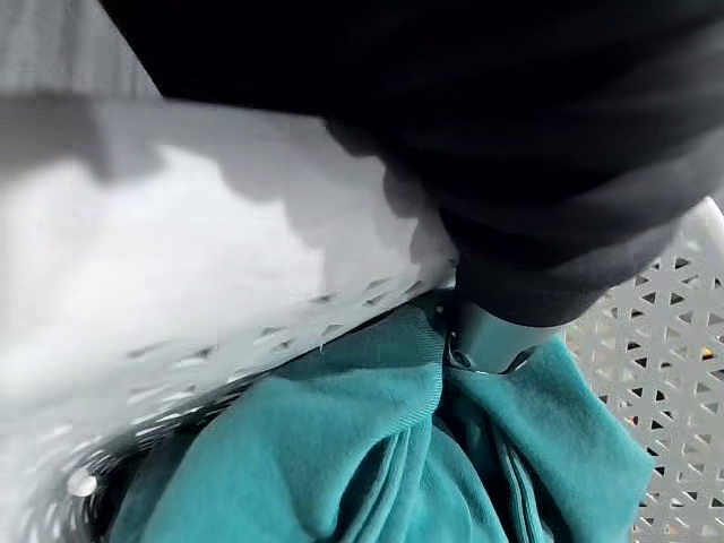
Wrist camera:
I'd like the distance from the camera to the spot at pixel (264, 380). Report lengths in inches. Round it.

3 inches

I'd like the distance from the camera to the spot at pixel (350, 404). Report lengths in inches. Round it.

3 inches

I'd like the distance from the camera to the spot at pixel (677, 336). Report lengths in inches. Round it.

6 inches

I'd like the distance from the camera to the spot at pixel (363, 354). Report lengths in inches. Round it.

3 inches

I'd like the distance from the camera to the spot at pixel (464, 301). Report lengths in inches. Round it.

3 inches

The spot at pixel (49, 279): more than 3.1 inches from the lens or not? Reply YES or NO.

NO

